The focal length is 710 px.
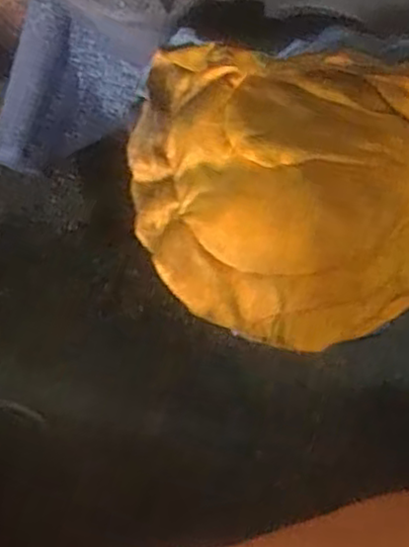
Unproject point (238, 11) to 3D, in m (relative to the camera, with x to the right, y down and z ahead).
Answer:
(0.015, -0.119, 0.312)

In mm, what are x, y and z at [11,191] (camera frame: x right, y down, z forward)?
(-137, -62, 534)

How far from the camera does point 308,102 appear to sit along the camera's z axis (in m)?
0.296

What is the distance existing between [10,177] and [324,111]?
0.308 meters

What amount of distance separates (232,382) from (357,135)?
258 mm

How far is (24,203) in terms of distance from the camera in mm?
534

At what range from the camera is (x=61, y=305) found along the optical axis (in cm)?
52.8

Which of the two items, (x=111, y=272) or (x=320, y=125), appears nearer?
(x=320, y=125)

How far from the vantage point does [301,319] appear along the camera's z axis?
0.942 ft

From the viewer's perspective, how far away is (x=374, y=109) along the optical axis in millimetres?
298

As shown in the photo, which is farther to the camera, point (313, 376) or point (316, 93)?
point (313, 376)

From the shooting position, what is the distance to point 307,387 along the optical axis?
0.493 meters

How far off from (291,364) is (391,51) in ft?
0.914

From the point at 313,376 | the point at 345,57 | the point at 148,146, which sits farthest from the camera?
the point at 313,376

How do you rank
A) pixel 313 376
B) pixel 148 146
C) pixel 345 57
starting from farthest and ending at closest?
pixel 313 376 → pixel 148 146 → pixel 345 57

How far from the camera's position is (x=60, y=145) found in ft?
1.267

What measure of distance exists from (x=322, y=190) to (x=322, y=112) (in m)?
0.039

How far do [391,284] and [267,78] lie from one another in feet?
0.339

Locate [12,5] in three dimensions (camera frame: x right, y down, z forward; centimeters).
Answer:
(-12.1, -17.2, 45.5)

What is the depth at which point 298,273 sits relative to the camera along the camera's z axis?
0.288 m

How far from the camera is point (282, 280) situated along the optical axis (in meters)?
0.291

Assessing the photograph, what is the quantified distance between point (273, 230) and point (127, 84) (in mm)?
154

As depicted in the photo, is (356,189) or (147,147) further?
(147,147)
